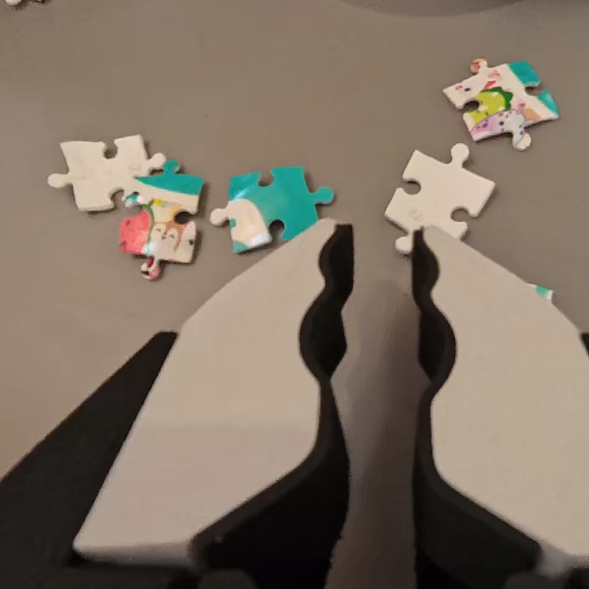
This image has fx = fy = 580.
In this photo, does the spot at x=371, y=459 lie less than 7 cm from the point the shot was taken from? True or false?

false

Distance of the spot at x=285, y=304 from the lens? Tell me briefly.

Its depth is about 10.1 cm.

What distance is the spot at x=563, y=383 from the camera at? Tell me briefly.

7.9 cm or so.

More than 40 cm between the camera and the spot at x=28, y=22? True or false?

false

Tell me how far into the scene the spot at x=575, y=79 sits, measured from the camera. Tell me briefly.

The depth is 17.5 cm.

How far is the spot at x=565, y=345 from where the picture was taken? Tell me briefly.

It's about 8.6 cm away.

